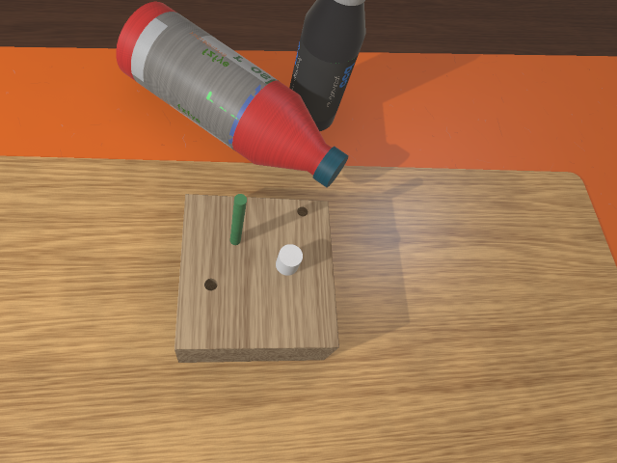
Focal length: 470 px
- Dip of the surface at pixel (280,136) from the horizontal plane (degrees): 47°
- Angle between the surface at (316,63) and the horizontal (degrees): 90°
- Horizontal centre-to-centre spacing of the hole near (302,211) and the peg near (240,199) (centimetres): 5 cm
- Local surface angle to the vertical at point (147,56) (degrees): 38°
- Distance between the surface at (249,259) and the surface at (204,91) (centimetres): 13 cm
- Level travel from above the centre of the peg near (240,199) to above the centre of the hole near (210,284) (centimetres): 3 cm
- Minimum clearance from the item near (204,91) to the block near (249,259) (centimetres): 2 cm
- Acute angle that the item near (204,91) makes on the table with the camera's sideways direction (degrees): 34°
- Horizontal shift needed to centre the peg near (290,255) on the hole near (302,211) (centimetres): 4 cm
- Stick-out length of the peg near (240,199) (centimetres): 6 cm
